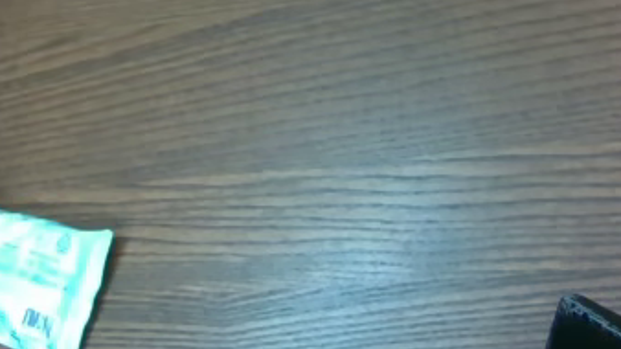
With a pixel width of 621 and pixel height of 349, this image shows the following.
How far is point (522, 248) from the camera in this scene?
13.85 inches

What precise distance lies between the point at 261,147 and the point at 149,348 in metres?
0.138

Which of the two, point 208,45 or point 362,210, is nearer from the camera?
point 362,210

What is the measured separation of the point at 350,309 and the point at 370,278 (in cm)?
2.1

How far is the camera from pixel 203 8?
423 mm

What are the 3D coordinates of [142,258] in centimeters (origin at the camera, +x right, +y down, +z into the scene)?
(-10.6, 5.2, 37.3)

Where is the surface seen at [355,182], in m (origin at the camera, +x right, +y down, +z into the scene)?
(0.026, 0.004, 0.373)

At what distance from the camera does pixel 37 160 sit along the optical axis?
40.1 cm

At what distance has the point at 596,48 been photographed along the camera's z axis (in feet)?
1.252

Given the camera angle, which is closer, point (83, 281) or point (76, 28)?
point (83, 281)

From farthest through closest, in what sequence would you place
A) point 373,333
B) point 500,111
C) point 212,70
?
point 212,70
point 500,111
point 373,333

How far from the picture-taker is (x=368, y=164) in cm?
37.5

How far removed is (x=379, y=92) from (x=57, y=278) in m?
0.230

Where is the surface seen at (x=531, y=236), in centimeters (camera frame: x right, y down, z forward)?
(12.3, 3.3, 35.3)

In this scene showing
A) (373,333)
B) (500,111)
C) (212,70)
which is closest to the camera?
(373,333)

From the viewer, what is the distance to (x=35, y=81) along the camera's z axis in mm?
420

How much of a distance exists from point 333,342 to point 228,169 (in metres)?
0.122

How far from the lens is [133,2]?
0.431m

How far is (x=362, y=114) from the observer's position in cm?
38.5

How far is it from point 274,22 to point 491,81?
0.150 metres

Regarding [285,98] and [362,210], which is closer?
[362,210]

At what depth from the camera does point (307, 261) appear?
362 millimetres

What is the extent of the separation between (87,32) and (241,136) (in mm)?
152
